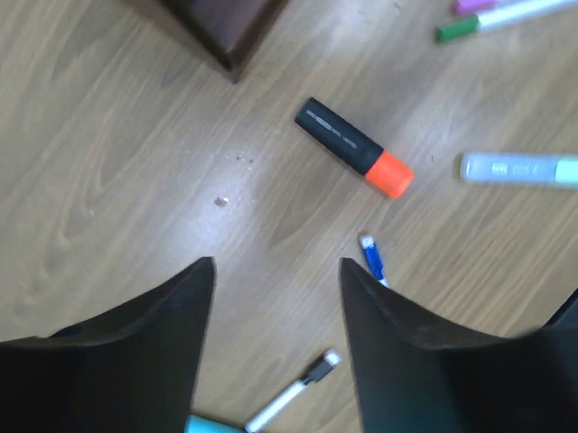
(1) The surface at 266,64: more than 40 centimeters from the lens or not?
Solution: No
(2) I'd like the distance from the camera to the surface at 85,291. Tell me briefly.
Solution: From where the picture was taken, the surface at 85,291 is about 30.7 centimeters away.
(3) distance from camera to the surface at 519,169? Tell me briefly.
Solution: The range from the camera to the surface at 519,169 is 28.6 centimeters.
(4) Taking 70 centimeters as the threshold, is the surface at 36,197 beyond it from the camera?
Solution: No
